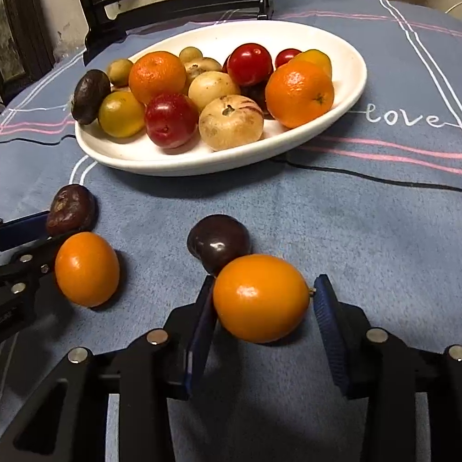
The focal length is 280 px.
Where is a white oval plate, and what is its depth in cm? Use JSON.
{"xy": [225, 35], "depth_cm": 29.1}
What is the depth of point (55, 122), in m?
0.26
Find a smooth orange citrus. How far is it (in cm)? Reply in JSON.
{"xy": [299, 91], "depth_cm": 15.9}
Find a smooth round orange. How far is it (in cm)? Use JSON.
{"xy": [261, 294], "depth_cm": 9.6}
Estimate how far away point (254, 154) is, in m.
0.15
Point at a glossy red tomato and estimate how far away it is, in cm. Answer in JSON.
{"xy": [250, 62], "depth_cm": 17.0}
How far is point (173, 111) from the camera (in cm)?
16.7
